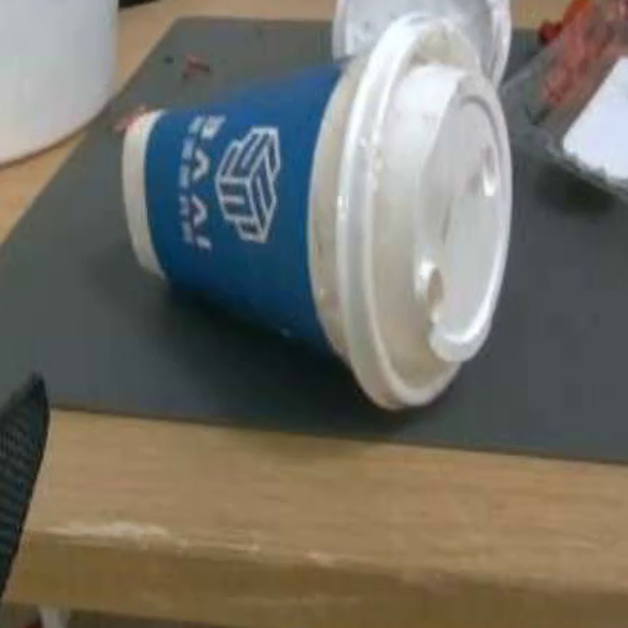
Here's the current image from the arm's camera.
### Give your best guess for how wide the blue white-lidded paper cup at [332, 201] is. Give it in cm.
around 11.1 cm

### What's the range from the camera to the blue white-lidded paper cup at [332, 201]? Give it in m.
around 0.193 m

